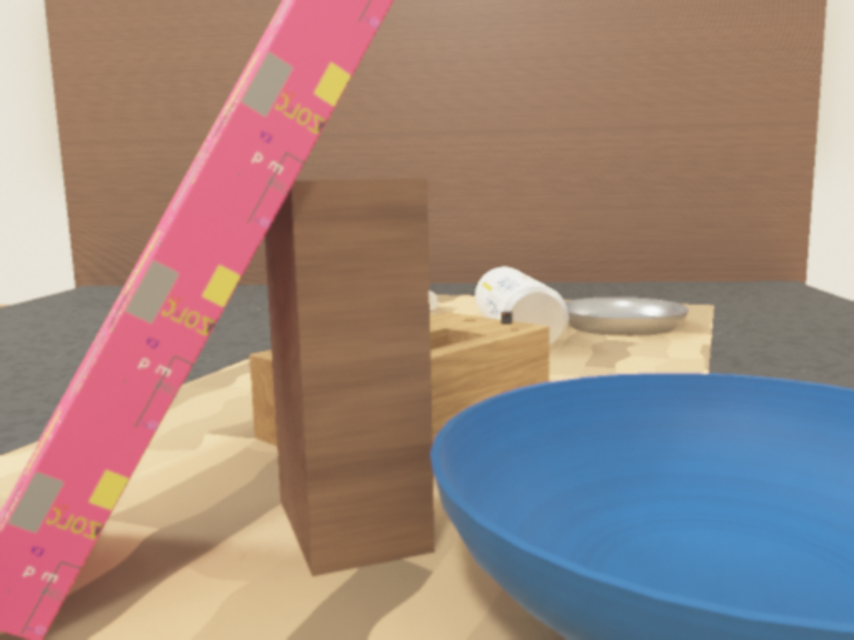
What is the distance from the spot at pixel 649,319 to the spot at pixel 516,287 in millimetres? 124 mm
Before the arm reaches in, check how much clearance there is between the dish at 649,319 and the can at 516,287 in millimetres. 19 mm
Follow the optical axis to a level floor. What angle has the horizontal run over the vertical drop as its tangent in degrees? 79 deg
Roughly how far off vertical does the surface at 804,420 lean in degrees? 28 deg
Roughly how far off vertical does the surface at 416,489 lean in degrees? 0 deg
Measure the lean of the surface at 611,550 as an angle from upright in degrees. 85 deg
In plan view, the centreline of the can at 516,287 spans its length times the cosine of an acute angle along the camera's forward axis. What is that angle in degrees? 6 deg
